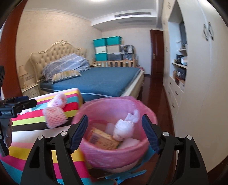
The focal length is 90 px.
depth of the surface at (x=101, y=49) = 321.0 cm
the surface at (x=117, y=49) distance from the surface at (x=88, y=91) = 266.2 cm
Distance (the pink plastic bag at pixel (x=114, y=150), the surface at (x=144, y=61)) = 397.4 cm
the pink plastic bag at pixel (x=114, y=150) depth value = 13.6 cm
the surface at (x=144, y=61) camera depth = 354.7 cm
